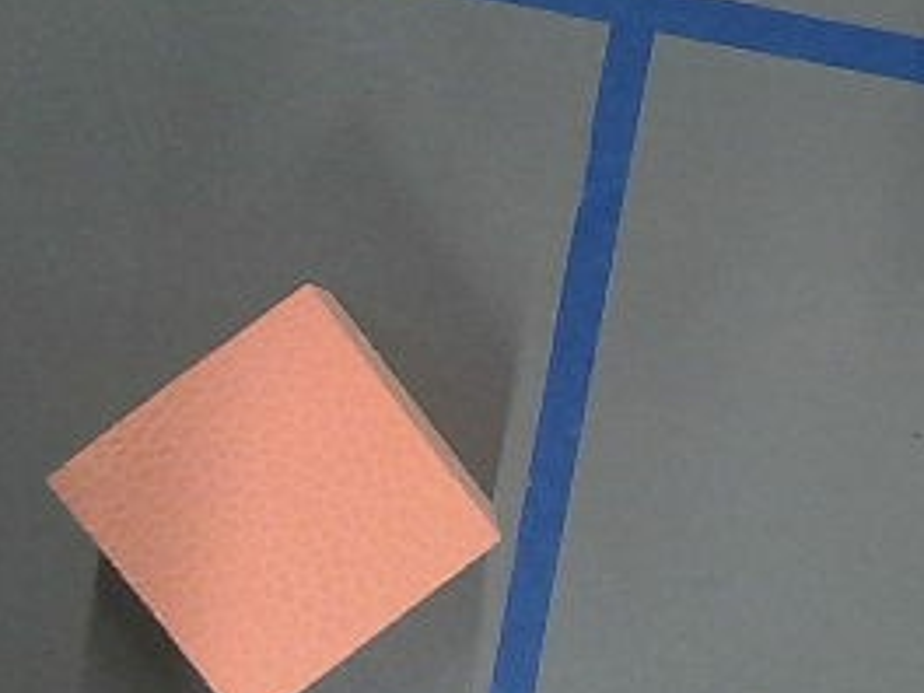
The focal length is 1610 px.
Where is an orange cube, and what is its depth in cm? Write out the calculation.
Position in the image: (278, 502)
Edge pixels: (147, 605), (411, 403)
Size in pixels = √((411 − 147)² + (605 − 403)²) = 332 px
Actual size ≈ 6.2 cm
Depth = focal length × actual size ÷ size in pixels = 1610 × 6.2 ÷ 332 = 30.1 cm
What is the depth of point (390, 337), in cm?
36.0
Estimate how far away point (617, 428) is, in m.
0.37
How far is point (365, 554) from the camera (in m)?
0.30
